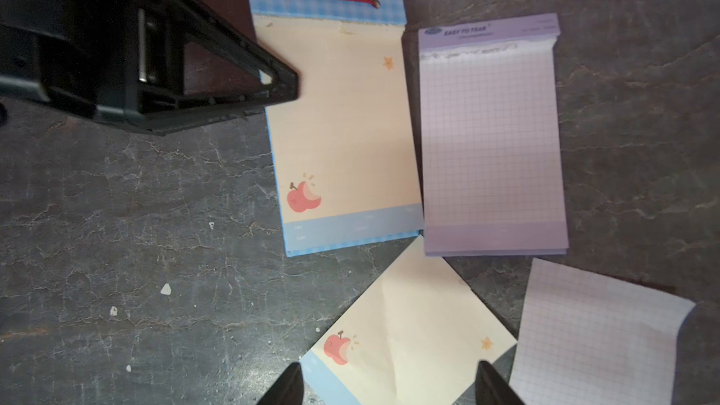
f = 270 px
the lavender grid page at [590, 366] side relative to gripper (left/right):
right
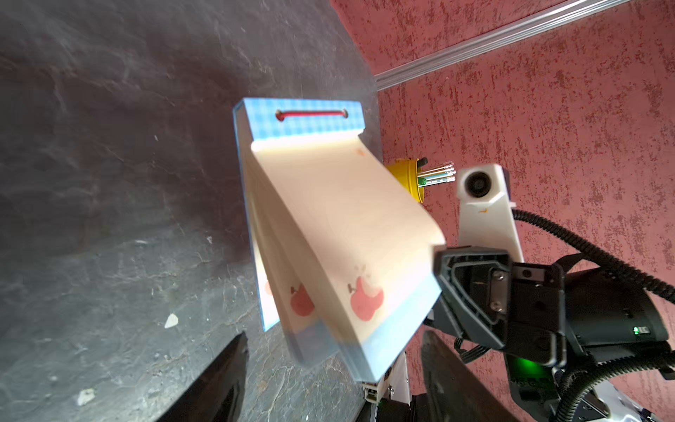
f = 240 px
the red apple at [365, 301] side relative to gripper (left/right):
right
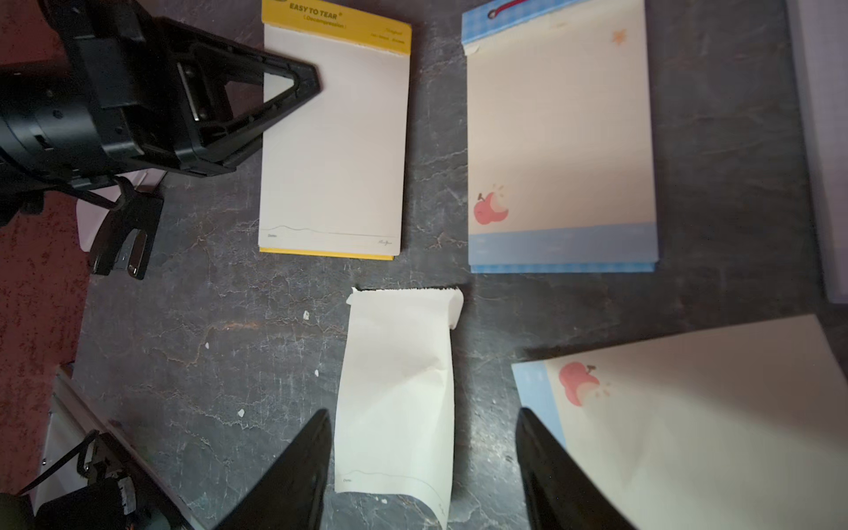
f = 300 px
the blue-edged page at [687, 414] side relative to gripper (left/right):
right
